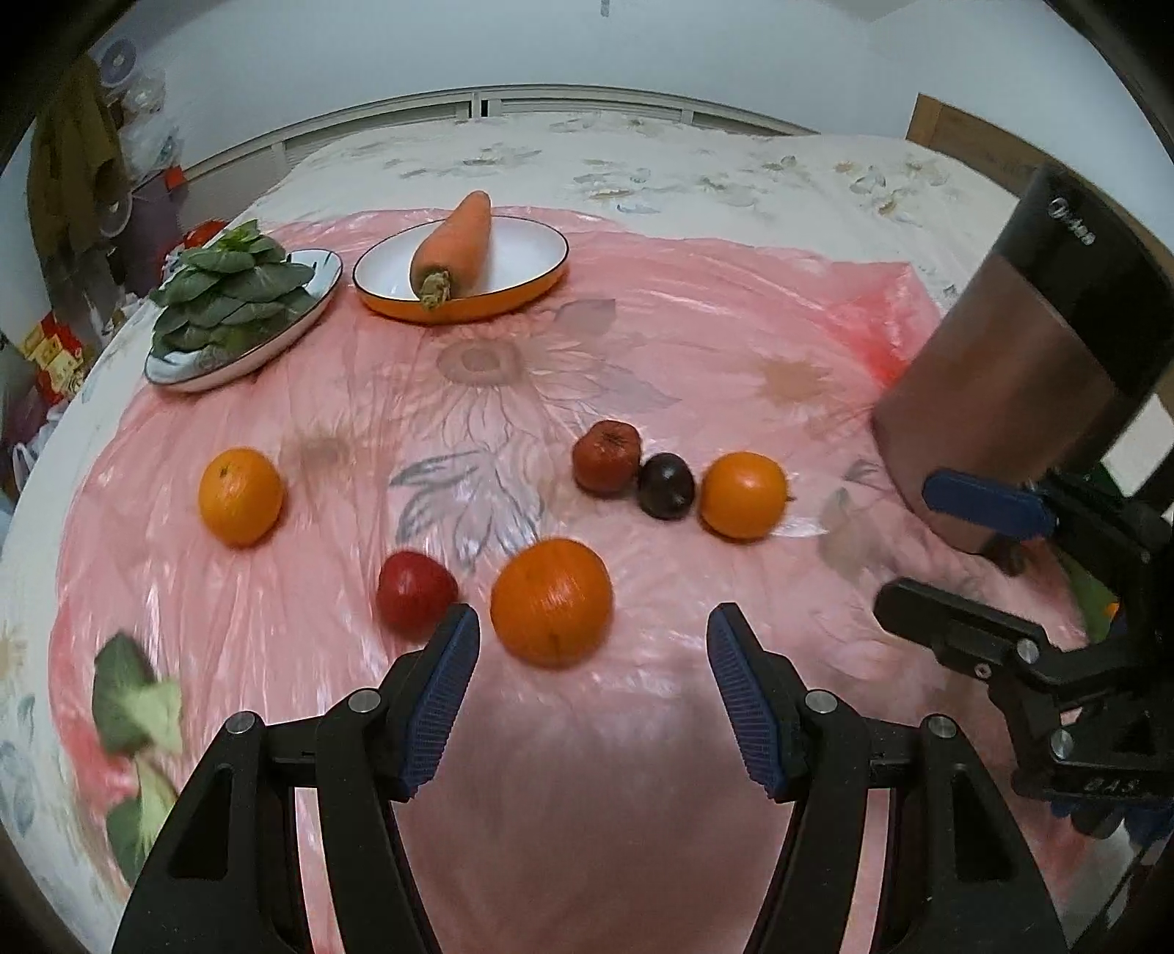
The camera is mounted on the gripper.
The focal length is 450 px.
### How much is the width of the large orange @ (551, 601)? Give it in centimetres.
4.4 centimetres

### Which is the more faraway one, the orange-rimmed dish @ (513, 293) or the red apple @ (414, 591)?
The orange-rimmed dish

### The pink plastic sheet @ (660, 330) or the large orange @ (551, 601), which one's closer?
The large orange

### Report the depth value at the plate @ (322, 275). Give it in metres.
0.282 metres

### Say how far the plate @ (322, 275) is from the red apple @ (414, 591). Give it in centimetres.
29.0 centimetres

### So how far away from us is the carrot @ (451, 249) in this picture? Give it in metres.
0.255 metres

